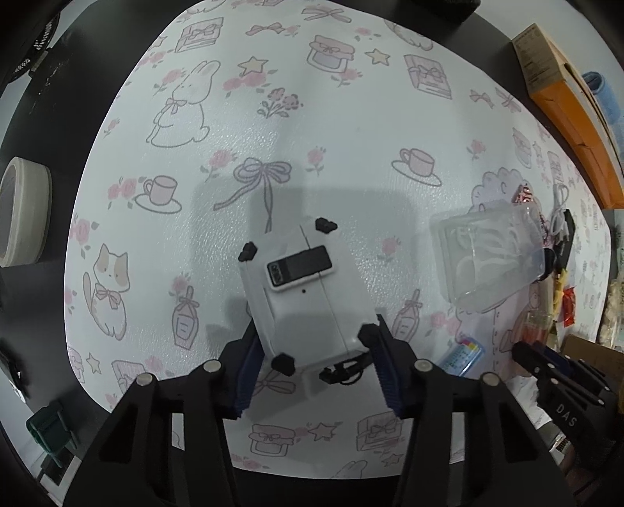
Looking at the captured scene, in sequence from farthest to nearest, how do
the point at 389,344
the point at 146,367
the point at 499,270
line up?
the point at 499,270
the point at 146,367
the point at 389,344

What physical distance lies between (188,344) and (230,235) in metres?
0.069

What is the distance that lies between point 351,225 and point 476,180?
99 mm

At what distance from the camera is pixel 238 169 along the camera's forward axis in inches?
4.58

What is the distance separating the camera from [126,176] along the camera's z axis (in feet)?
0.354

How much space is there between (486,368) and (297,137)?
217 mm

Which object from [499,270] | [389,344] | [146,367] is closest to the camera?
[389,344]

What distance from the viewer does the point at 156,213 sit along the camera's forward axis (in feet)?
0.368

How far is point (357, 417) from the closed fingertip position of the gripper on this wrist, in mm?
76

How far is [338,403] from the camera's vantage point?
13.0cm

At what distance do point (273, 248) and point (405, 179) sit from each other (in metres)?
0.085

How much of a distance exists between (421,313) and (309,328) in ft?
0.257

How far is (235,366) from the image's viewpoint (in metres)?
0.078

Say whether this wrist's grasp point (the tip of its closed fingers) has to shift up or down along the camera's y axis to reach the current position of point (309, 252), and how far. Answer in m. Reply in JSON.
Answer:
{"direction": "up", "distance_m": 0.037}

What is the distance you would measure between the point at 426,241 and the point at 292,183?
3.24 inches

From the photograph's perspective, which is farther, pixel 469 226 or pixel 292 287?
pixel 469 226

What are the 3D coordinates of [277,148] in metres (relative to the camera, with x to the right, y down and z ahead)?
(-0.021, -0.059, 0.118)

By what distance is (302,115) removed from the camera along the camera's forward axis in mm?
118

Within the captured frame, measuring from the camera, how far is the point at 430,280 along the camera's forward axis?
0.432 ft

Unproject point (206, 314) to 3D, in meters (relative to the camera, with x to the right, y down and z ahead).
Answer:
(-0.060, 0.031, 0.118)

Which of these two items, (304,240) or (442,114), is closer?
(304,240)

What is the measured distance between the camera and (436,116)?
0.128 m

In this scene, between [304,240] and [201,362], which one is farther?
[201,362]

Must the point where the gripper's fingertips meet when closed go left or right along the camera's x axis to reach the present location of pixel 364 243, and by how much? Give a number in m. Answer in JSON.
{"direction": "right", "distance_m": 0.025}

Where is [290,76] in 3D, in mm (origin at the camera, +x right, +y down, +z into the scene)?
(-16, -111, 116)

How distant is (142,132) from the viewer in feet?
0.352

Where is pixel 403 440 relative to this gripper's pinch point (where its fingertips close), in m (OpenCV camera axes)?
(0.068, 0.109, 0.008)
